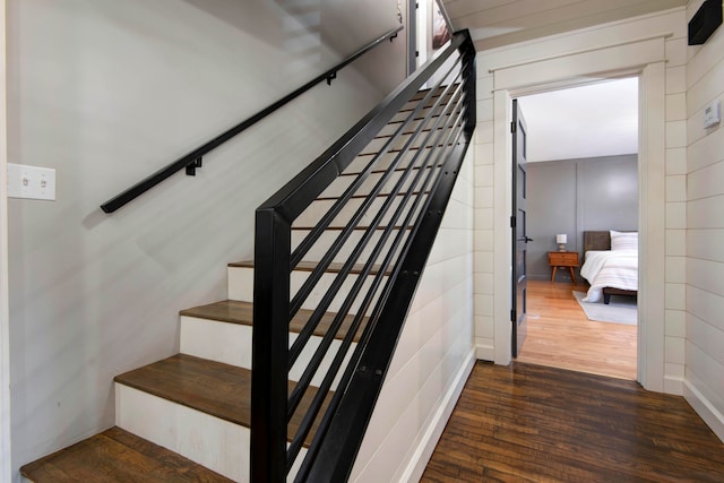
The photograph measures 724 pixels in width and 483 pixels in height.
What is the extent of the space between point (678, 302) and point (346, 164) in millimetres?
2410

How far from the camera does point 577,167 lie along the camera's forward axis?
23.0ft

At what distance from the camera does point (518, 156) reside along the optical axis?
2789 mm

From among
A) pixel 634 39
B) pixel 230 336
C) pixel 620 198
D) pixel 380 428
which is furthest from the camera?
pixel 620 198

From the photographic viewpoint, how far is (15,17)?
3.75ft

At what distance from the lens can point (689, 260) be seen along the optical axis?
80.4 inches

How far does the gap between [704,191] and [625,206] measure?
5802 millimetres

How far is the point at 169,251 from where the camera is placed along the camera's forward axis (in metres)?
1.63

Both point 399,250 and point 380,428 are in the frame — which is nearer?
point 380,428

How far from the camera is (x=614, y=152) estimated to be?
6.54 meters

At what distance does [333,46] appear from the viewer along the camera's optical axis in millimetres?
2912

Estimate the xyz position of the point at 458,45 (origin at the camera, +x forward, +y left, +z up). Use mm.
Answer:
(2213, -633, 1281)

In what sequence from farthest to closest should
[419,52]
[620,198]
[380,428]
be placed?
[620,198] > [419,52] > [380,428]

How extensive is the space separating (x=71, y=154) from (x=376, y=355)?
4.47 ft

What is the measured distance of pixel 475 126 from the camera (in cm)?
269

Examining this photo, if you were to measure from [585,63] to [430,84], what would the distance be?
1933 mm

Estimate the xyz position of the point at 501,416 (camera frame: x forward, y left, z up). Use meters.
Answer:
(1.88, -0.78, -0.98)

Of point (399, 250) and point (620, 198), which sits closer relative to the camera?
point (399, 250)

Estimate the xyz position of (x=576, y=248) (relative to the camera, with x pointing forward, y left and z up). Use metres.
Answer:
(6.99, -4.43, -0.14)

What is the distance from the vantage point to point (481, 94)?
8.79ft

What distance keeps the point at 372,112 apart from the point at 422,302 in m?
0.78

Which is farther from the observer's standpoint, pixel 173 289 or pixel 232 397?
pixel 173 289

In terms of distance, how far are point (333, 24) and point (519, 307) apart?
2939mm
